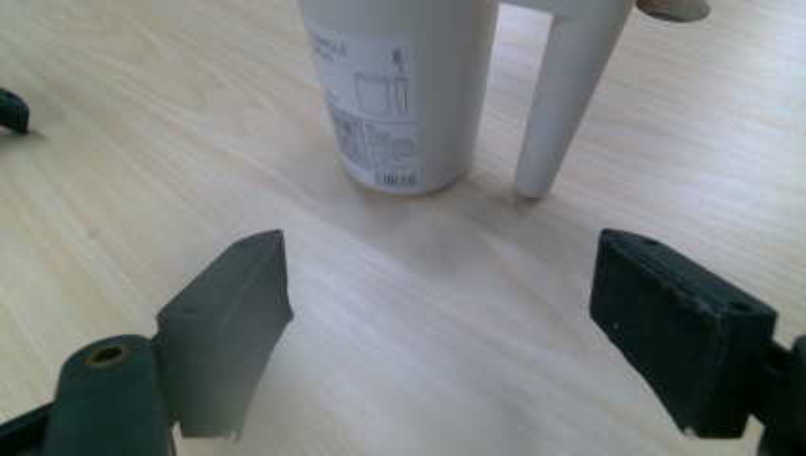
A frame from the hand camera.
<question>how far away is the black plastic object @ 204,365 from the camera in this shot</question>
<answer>8.0 centimeters</answer>
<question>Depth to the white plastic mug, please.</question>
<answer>15.1 centimeters</answer>
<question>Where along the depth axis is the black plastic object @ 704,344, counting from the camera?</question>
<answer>8.2 centimeters</answer>
